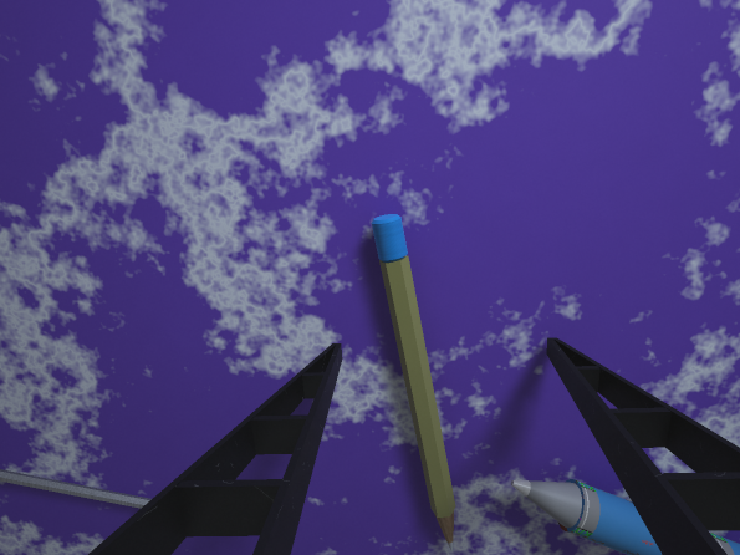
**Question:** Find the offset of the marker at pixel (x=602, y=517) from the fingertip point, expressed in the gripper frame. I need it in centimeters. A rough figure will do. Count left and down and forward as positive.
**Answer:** -6, +6, -1

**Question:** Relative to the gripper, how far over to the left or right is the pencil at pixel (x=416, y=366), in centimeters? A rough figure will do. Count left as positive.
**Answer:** +1

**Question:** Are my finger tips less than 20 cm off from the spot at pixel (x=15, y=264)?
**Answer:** Yep

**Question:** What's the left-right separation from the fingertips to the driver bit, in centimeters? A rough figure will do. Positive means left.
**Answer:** +15

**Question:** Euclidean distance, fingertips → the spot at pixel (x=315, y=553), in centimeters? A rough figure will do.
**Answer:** 11

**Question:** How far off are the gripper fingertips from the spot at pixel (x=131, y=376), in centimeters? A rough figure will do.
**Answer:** 12

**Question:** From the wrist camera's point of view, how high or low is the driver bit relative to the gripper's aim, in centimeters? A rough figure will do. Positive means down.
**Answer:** +7

